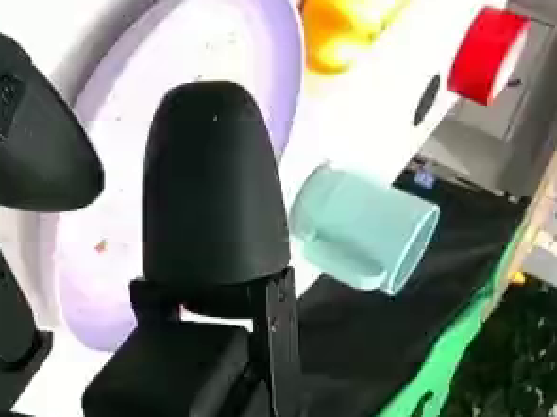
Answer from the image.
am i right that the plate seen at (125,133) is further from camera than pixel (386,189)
Nope
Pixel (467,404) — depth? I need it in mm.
4048 mm
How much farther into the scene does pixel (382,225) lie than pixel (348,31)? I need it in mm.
131 mm
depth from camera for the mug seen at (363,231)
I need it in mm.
574 mm
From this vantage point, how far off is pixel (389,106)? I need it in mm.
698 mm
